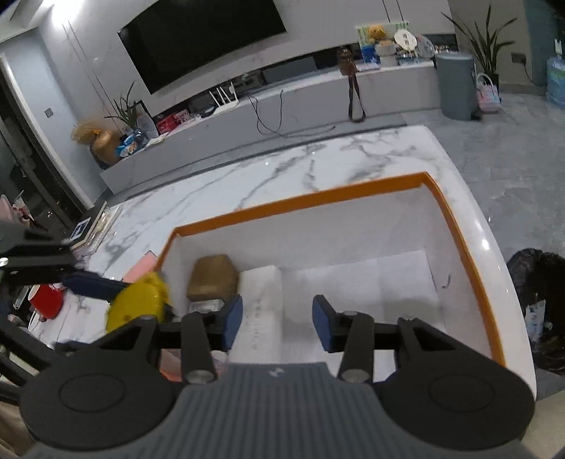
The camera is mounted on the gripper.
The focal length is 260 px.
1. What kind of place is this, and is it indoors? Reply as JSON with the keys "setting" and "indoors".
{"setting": "living area of a home", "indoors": true}
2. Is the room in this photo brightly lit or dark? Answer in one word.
Bright
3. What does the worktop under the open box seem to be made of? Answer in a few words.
White marble or a marble-look material
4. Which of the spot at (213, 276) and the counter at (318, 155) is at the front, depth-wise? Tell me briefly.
Should be the spot at (213, 276).
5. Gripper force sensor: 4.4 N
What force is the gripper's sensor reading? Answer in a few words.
4.4 N
